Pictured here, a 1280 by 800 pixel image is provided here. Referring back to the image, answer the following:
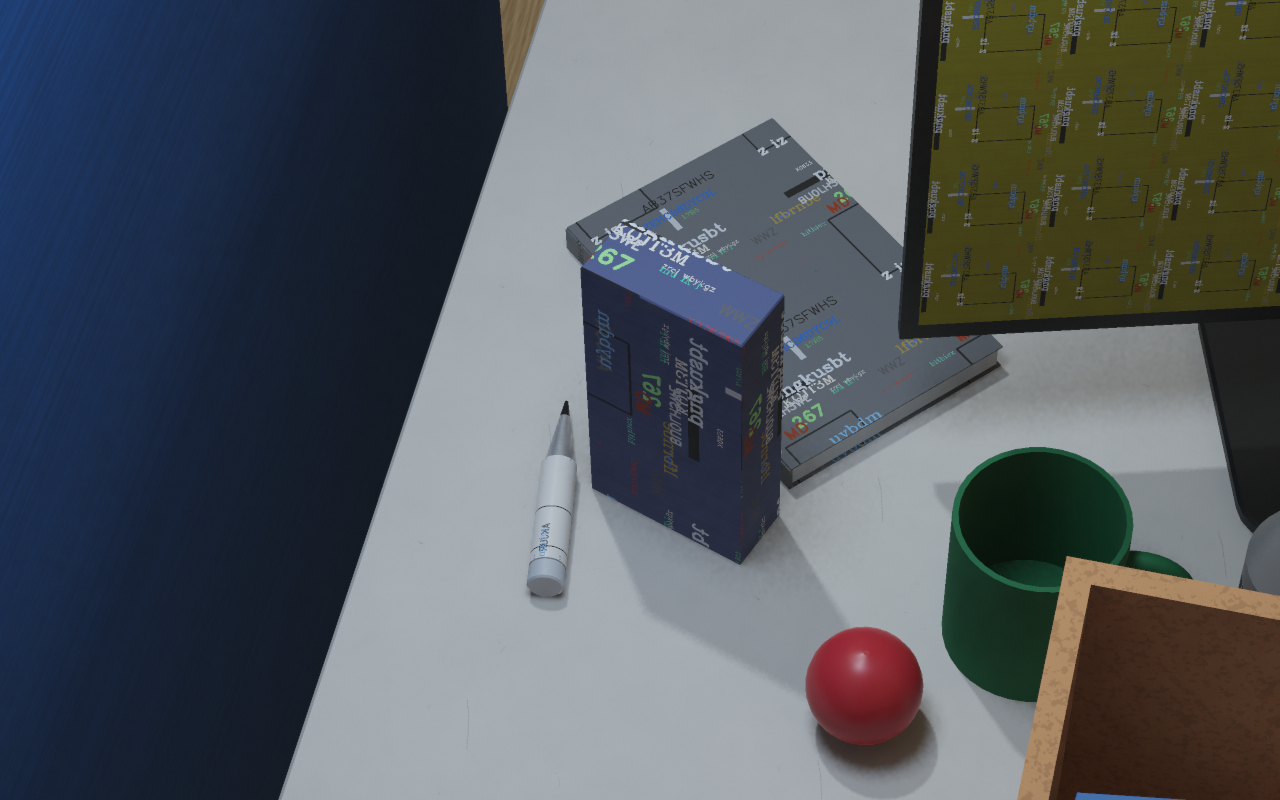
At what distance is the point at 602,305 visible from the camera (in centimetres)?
151.3

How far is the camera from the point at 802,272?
5.596ft

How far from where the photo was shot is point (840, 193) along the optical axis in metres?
1.741

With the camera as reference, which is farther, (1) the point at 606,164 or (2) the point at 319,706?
(1) the point at 606,164

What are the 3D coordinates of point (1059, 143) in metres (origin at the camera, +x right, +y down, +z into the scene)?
(0.196, -0.120, 1.479)

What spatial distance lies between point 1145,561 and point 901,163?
35.6cm

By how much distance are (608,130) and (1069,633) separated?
0.578 meters

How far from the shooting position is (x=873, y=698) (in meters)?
1.498

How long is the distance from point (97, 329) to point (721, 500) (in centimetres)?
31.7

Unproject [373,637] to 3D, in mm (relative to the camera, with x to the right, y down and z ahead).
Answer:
(-133, 119, 1584)

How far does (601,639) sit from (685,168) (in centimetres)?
30.6

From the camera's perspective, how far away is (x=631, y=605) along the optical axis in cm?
159.3

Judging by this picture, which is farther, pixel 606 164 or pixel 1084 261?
pixel 606 164

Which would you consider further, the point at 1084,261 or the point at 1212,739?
the point at 1084,261

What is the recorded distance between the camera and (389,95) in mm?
2009

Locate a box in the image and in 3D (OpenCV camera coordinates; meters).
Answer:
(683, 389), at (0.021, -0.005, 1.523)

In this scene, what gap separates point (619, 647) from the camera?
1577 mm

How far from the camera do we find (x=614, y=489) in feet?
5.335

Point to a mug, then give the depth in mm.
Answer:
[1027, 545], 1591 mm
